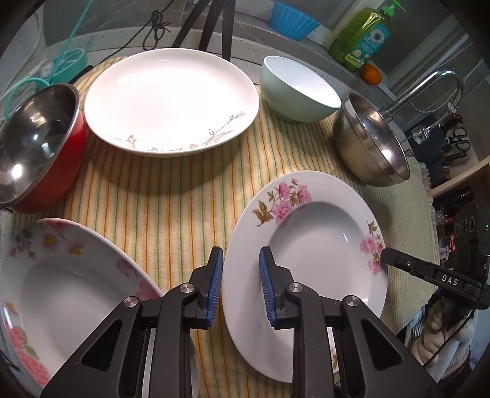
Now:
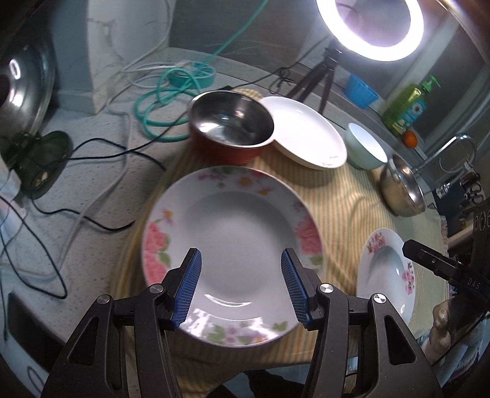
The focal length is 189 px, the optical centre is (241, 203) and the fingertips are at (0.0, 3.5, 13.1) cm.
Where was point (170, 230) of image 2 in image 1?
[20, 322]
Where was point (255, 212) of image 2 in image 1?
[82, 278]
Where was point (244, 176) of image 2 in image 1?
[46, 234]
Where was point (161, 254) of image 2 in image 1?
[25, 347]
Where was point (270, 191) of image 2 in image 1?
[82, 247]
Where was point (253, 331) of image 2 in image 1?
out of view
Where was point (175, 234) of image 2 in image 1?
[25, 325]
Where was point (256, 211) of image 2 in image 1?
[82, 277]
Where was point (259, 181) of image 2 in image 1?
[63, 236]
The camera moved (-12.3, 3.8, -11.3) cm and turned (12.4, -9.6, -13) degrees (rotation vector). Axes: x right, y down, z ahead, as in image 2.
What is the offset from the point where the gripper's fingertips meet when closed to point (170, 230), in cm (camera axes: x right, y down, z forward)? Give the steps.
Same point in image 1: (20, 322)
Lens distortion: too large to triangulate
Estimated depth ≈ 16.3 cm
Right of the camera ≈ -6.5 cm
Down from the camera ≈ 2.5 cm
From the fingertips = (right, down, depth) - fingertips = (-6.5, 2.5, 16.3) - (0.0, 3.5, 13.1) = (-6.5, -1.0, 3.2) cm
If I closed now, would that point be between the fingertips? no
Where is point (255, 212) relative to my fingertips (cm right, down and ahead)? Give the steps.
Same point in image 1: (82, 278)
Lens distortion: too large to triangulate
Estimated depth ≈ 20.9 cm
Right of the camera = (x - centre x) * depth / focal length = (255 - 241) * 20.9 / 189 = 1.5 cm
Down from the camera = (y - centre y) * depth / focal length = (212 - 203) * 20.9 / 189 = 1.0 cm
From the fingertips = (right, down, depth) - fingertips = (1.5, 1.0, 20.9) - (0.0, 3.5, 13.1) = (1.5, -2.5, 7.8) cm
If I closed now, would that point be between the fingertips? no
